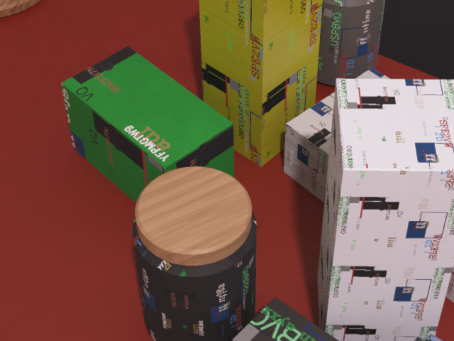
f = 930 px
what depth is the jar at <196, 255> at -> 56.4cm.
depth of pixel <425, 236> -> 53.8cm.
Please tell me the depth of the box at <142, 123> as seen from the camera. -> 70.5cm.
